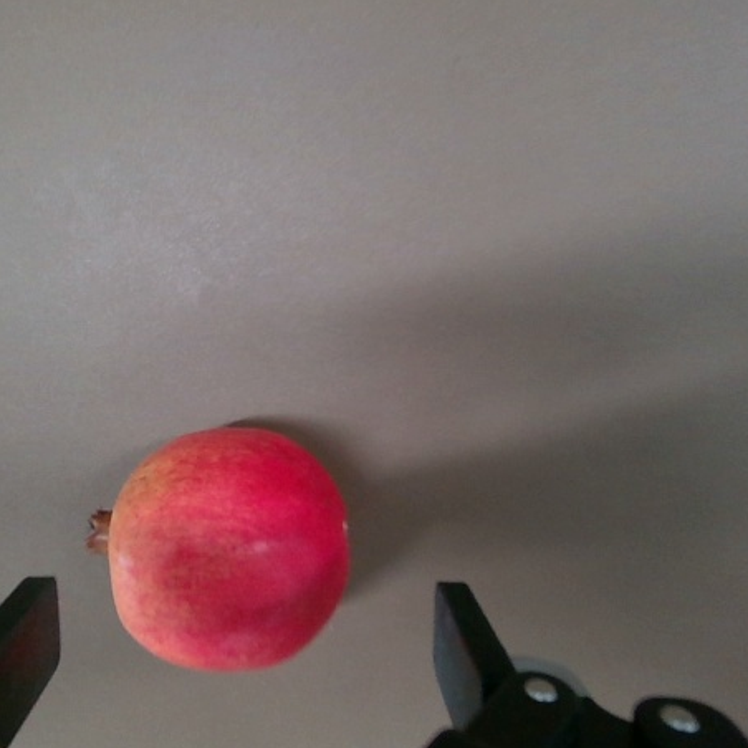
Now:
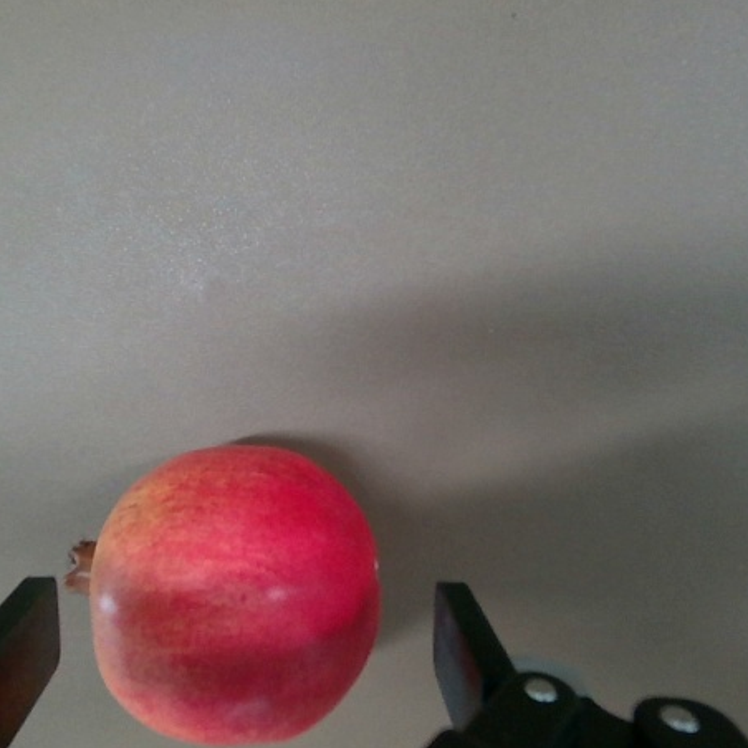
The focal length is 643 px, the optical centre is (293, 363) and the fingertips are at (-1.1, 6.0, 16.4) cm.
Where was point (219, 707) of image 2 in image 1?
[215, 636]
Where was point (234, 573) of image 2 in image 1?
[226, 529]
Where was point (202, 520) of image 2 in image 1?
[199, 488]
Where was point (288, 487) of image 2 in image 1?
[270, 461]
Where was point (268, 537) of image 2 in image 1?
[253, 501]
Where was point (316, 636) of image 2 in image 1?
[294, 579]
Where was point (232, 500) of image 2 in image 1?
[224, 472]
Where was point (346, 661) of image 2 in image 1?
[320, 599]
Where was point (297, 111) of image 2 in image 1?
[279, 137]
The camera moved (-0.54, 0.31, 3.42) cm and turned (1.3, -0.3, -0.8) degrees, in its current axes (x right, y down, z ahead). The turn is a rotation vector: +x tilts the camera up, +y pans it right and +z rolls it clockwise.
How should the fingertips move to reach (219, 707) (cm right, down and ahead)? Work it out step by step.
Same point in image 1: (215, 636)
Lens distortion: small
With the camera's turn undone = (215, 636) rotated by (-1.3, 0.3, 0.8) degrees = (214, 652)
Parallax in y = 652 - 707 = -55 px
Pixels from centre = 652 - 363 = 289 px
Depth = (focal length * move down - pixels from centre * move ahead) / parallax = (643 * 0.31 - 289 * 3.42) / (-55) = (199.33 - 988.38) / (-55) = -789.05 / (-55) = 14.3 cm
Right of the camera = (x - centre x) * depth / focal length = (219 - 293) * 14.3 / 643 = -1.6 cm
Down from the camera = (y - centre y) * depth / focal length = (707 - 363) * 14.3 / 643 = 7.7 cm
Offset = (right, down, depth) - fingertips = (-1.6, 7.7, 14.3) - (-1.1, 6.0, 16.4) = (-0.5, 1.7, -2.1) cm
Is that point where the fingertips would close? maybe
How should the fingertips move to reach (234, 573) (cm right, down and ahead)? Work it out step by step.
Same point in image 1: (226, 529)
Lens distortion: small
With the camera's turn undone = (226, 529) rotated by (-1.3, 0.3, 0.8) degrees = (227, 544)
Parallax in y = 544 - 573 = -29 px
Pixels from centre = 544 - 363 = 181 px
Depth = (focal length * move down - pixels from centre * move ahead) / parallax = (643 * 0.31 - 181 * 3.42) / (-29) = (199.33 - 619.02) / (-29) = -419.69 / (-29) = 14.5 cm
Right of the camera = (x - centre x) * depth / focal length = (234 - 293) * 14.5 / 643 = -1.3 cm
Down from the camera = (y - centre y) * depth / focal length = (573 - 363) * 14.5 / 643 = 4.7 cm
Offset = (right, down, depth) - fingertips = (-1.3, 4.7, 14.5) - (-1.1, 6.0, 16.4) = (-0.2, -1.3, -1.9) cm
Is that point where the fingertips would close? maybe
